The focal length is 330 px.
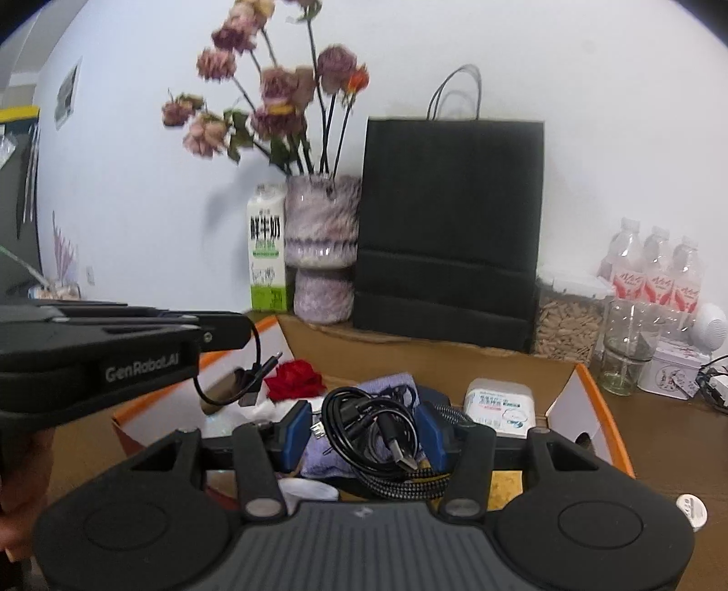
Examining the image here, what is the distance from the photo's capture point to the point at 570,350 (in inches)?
15.93

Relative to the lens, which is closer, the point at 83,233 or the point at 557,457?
the point at 557,457

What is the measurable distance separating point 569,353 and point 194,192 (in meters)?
0.873

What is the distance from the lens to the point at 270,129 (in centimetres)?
39.1

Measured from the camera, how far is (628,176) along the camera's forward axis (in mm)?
367

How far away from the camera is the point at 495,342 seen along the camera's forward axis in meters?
0.438

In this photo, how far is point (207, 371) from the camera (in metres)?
0.267

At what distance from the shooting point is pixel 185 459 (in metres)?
0.069

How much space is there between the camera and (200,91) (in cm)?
62.5

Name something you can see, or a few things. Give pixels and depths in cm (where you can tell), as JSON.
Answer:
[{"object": "white wipes pack", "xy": [501, 405], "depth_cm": 26.3}, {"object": "thin black USB cable", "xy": [257, 369]}, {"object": "red fabric flower", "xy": [296, 380], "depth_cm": 31.7}, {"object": "coiled black cable", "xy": [364, 423]}, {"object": "open cardboard box", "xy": [578, 411], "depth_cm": 24.3}, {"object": "purple cloth", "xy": [387, 384]}]

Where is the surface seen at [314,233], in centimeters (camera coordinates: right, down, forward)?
(-7.4, -14.1, 48.8)

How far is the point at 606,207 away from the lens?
40.2cm

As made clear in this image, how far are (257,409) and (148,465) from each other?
22.7cm

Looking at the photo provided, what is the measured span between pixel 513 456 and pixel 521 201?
1.216 ft

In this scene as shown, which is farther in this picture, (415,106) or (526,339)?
(415,106)

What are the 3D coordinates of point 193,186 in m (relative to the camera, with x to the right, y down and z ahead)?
(-0.435, -0.362, 0.727)

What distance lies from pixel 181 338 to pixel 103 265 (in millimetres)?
1411
